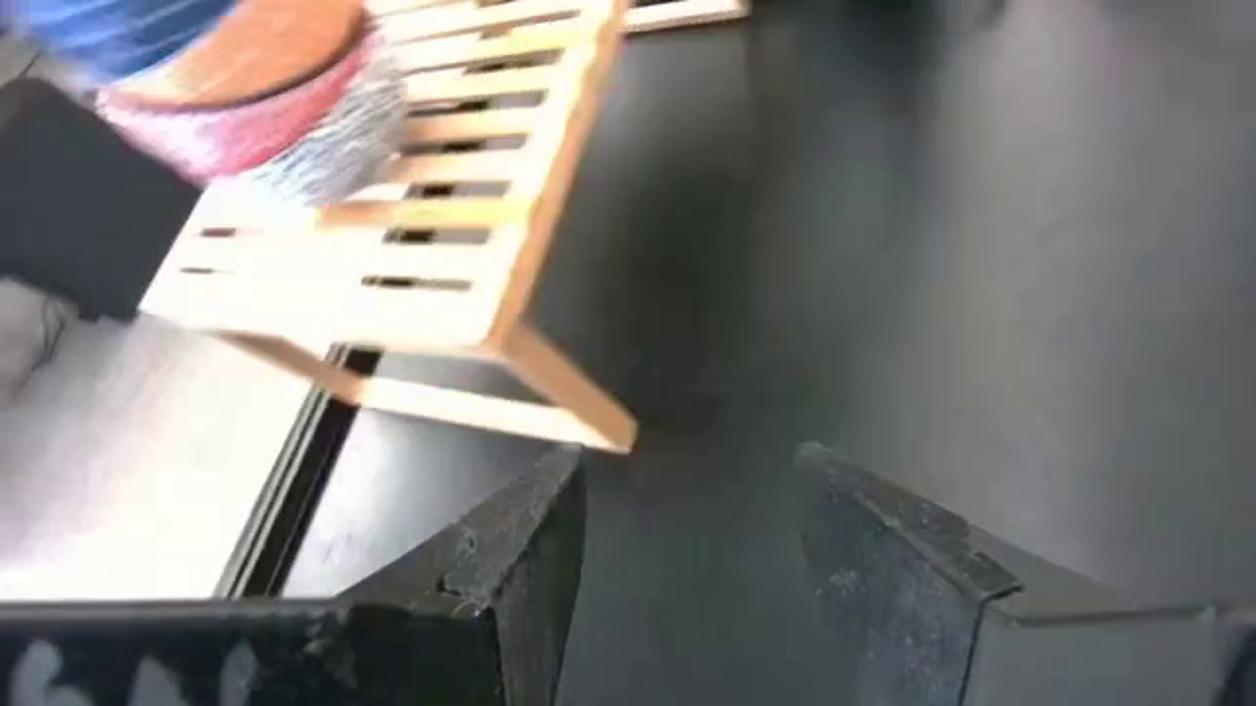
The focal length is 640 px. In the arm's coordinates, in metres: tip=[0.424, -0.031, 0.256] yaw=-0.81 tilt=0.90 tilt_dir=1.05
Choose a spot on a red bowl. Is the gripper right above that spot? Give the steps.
Red bowl: at (210, 140)
Where the gripper would land: (826, 628)
Gap right in the image ≈ -0.199 m
Gap up in the image ≈ 0.168 m
Image right, in the arm's axes = (cos(yaw), sin(yaw)) = (cos(-0.81), sin(-0.81)) = (0.689, -0.724)
Image up, in the arm's axes = (-sin(yaw), cos(yaw)) = (0.724, 0.689)
Move = gap right * image right + gap up * image up = -0.199 * (0.689, -0.724) + 0.168 * (0.724, 0.689) = (-0.015, 0.260) m
Target = tip + move = (0.424, -0.031) + (-0.015, 0.260) = (0.409, 0.229) m
Distance to move = sqrt((-0.015)^2 + 0.260^2) = 0.260 m
Lined up (within 0.02 m)? 0.260 >= 0.02, so no
